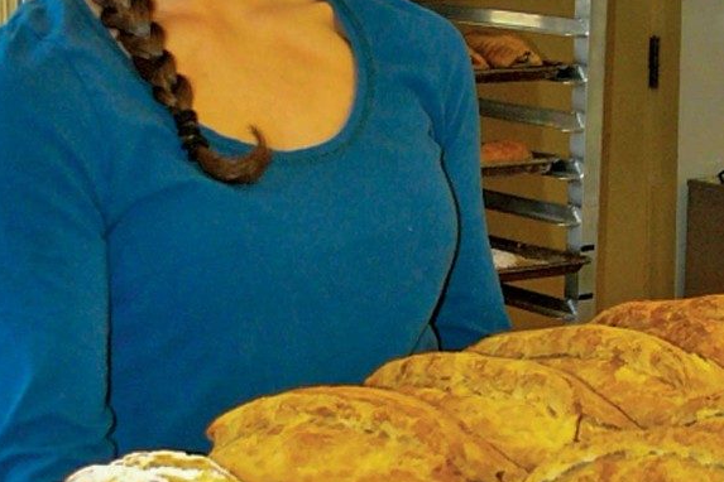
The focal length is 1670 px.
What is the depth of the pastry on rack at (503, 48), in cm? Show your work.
Opposite edges: (469, 52), (538, 53)
Real span ~ 13.2 cm
Span in the image = sqrt((538 - 469)**2 + (53 - 52)**2) = 69 px
Depth = focal length * real span / span in the image = 1670 * 13.2 / 69 = 319.5 cm
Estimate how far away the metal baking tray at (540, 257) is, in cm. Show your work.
Opposite edges: (490, 243), (590, 261)
Real span ~ 19.1 cm
Span in the image = sqrt((590 - 490)**2 + (261 - 243)**2) = 102 px
Depth = focal length * real span / span in the image = 1670 * 19.1 / 102 = 312.7 cm
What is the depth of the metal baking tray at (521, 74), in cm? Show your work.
Opposite edges: (474, 73), (579, 71)
Real span ~ 19.6 cm
Span in the image = sqrt((579 - 474)**2 + (73 - 71)**2) = 105 px
Depth = focal length * real span / span in the image = 1670 * 19.6 / 105 = 311.7 cm
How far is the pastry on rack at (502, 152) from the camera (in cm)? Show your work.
Opposite edges: (480, 157), (532, 153)
Real span ~ 10.1 cm
Span in the image = sqrt((532 - 480)**2 + (157 - 153)**2) = 52 px
Depth = focal length * real span / span in the image = 1670 * 10.1 / 52 = 324.4 cm
